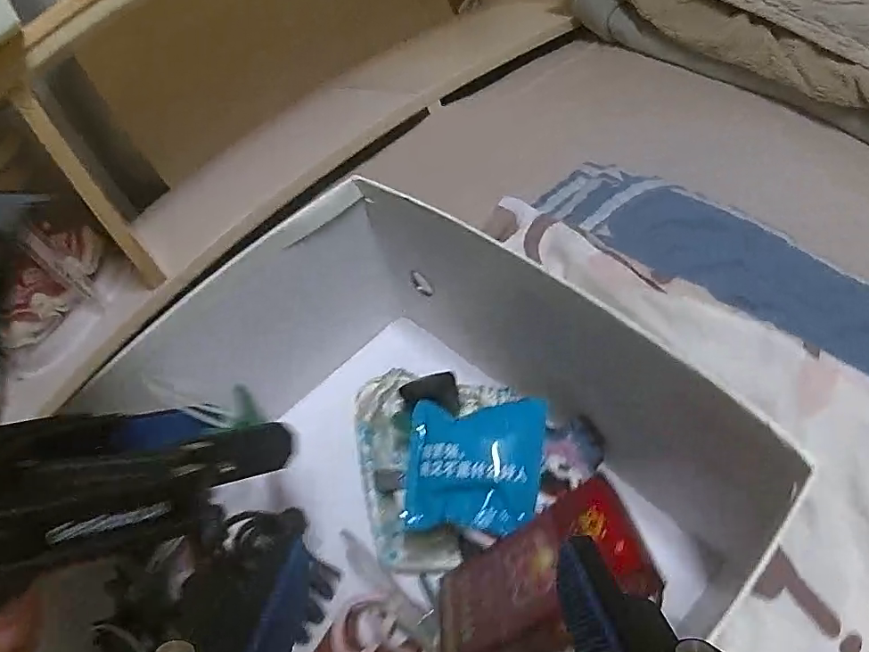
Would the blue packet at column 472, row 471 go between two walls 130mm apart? Yes.
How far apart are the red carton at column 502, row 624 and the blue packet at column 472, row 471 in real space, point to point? 76mm.
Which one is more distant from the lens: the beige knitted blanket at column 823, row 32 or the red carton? The beige knitted blanket.
